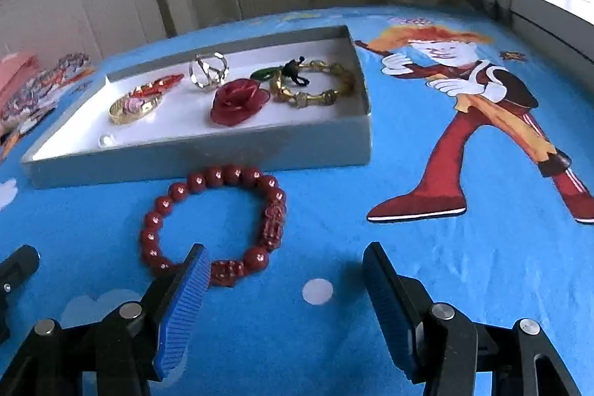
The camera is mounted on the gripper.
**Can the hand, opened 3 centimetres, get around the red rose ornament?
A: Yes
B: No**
B: No

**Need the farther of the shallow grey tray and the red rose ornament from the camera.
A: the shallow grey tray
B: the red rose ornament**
B: the red rose ornament

